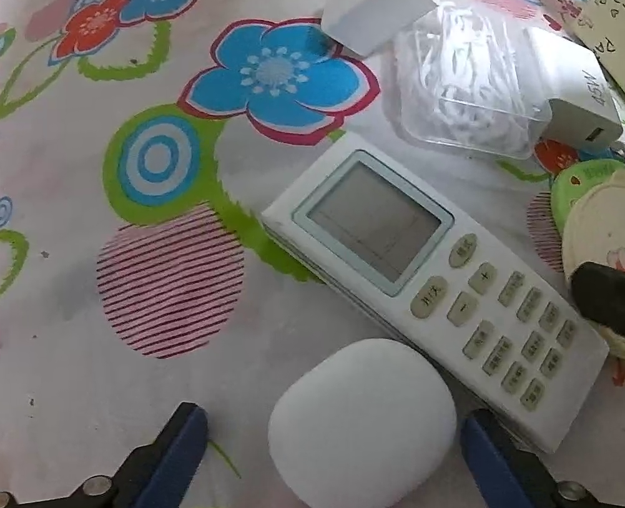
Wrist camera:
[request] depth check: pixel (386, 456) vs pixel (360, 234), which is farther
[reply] pixel (360, 234)
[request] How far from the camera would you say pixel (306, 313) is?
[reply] roughly 125mm
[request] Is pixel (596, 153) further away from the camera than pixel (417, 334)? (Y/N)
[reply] Y
